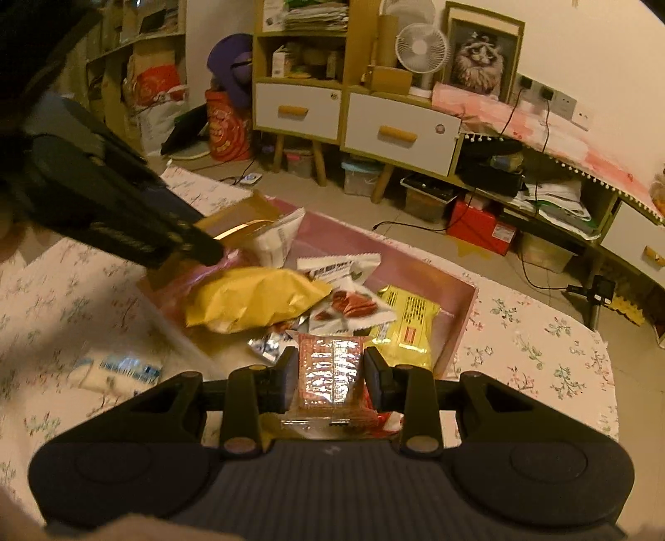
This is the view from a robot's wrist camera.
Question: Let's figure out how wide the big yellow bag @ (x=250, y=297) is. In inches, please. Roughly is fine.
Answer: 2

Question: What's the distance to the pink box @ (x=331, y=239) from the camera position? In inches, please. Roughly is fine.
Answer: 13

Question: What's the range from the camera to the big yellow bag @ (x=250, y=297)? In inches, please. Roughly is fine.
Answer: 9

